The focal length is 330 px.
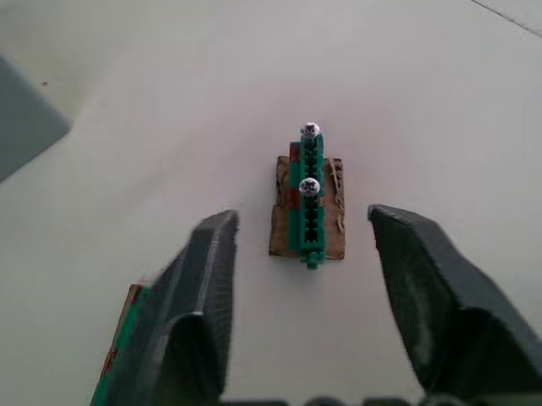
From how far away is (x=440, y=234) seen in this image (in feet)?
0.237

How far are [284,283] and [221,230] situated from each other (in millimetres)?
54

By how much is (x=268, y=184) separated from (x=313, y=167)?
2.5cm

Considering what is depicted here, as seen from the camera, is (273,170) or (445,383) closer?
(445,383)

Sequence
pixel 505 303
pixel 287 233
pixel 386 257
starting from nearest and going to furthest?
pixel 505 303
pixel 386 257
pixel 287 233

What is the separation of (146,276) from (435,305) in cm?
10.4

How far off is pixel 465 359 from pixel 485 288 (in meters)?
0.014

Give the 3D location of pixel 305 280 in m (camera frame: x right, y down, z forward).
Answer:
(0.013, 0.030, 0.124)

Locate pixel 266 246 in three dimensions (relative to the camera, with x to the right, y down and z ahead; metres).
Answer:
(-0.002, 0.018, 0.132)

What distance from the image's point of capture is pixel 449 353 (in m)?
0.063

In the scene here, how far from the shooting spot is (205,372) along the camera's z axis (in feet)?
0.212

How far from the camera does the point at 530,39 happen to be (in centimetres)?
16.2

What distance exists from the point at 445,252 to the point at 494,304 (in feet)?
0.041

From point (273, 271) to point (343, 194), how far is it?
0.041 m

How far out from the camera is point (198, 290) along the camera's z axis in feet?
0.205

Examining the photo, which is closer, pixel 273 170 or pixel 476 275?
pixel 476 275

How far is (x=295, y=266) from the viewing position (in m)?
0.127

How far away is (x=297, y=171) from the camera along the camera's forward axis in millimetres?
130

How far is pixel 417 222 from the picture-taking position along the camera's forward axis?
0.250ft

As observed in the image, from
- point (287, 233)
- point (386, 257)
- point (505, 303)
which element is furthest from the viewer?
point (287, 233)

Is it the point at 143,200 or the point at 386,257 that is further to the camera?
the point at 143,200

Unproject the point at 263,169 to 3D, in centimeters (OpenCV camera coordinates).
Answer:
(-0.3, -1.3, 14.5)

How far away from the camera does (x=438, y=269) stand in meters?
0.063
